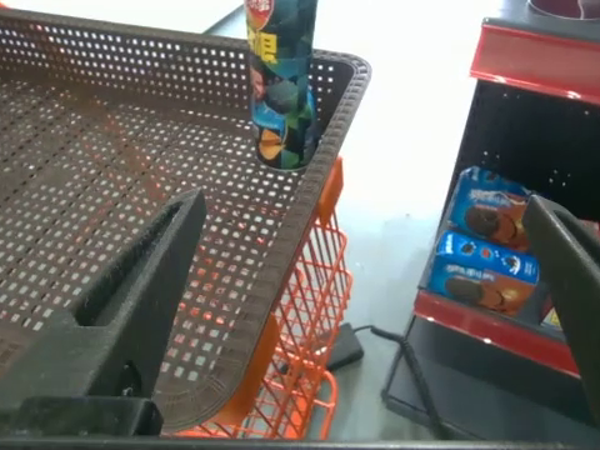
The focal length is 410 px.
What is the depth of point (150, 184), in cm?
39.0
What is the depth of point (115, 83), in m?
0.476
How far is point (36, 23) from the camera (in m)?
0.460
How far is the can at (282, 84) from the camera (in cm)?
33.2
